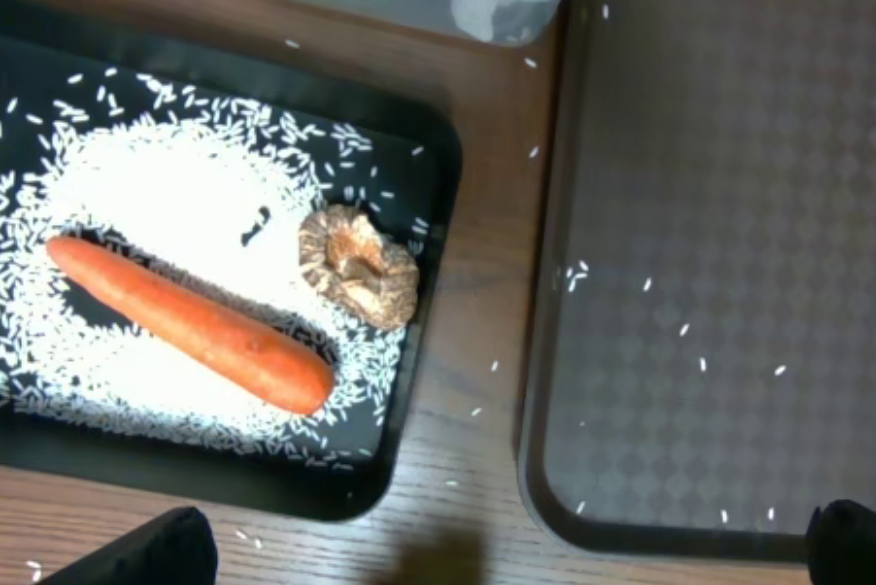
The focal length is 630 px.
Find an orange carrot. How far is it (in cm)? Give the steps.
Position in the image: (247, 352)
Endpoints: (47, 248), (327, 395)
Size in the image = √((327 − 47)² + (395 − 248)²) = 316 px
Physical size ≈ 14.0 cm
Depth = focal length × physical size / size in the image = 630 × 14.0 / 316 = 27.9 cm
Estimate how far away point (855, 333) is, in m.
0.334
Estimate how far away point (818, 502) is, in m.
0.337
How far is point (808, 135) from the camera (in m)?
0.326
